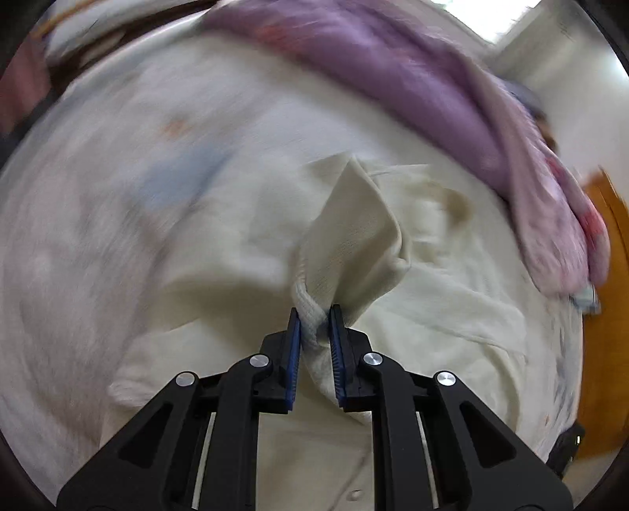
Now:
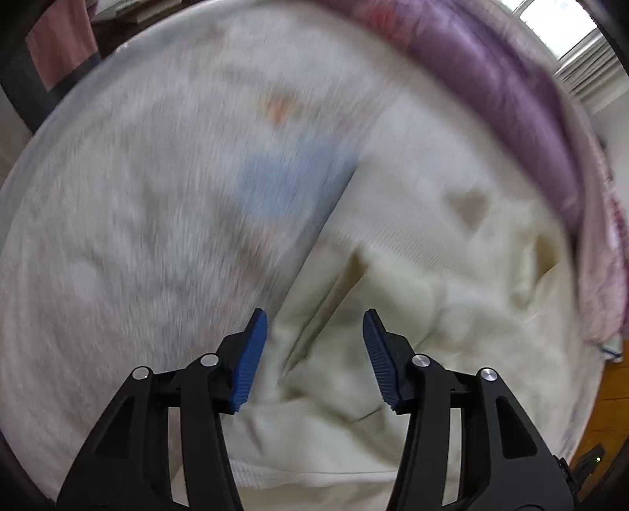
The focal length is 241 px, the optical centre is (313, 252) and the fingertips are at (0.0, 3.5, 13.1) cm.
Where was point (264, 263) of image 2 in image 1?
[158, 234]
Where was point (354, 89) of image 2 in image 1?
[240, 100]
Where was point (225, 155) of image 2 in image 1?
[133, 168]
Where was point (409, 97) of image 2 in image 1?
[293, 97]
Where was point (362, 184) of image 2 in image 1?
[229, 170]
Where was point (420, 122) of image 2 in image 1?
[299, 115]
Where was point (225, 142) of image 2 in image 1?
[134, 158]
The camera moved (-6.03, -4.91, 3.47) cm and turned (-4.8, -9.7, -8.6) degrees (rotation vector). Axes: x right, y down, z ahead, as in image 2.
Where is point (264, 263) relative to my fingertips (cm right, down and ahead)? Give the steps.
Same point in image 1: (158, 234)
Lens distortion: too large to triangulate
Depth ≈ 13.9 cm
Right of the camera = (x - centre x) · depth / focal length = (264 - 313) · 13.9 / 241 = -2.8 cm
Down from the camera = (y - centre y) · depth / focal length = (263 - 252) · 13.9 / 241 = 0.6 cm
Offset = (right, down, depth) - fingertips = (-2.8, 0.6, 13.9) - (0.0, 3.5, 13.1) = (-2.8, -2.9, 0.8) cm
Between the fingers? no
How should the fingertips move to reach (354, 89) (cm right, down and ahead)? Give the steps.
Same point in image 1: (240, 100)
Lens distortion: too large to triangulate
Depth ≈ 19.0 cm
Right of the camera ≈ 3.9 cm
Down from the camera ≈ -15.7 cm
Offset = (right, down, depth) - fingertips = (3.9, -15.7, 19.0) - (0.0, 3.5, 13.1) = (3.9, -19.2, 5.9) cm
Between the fingers? no
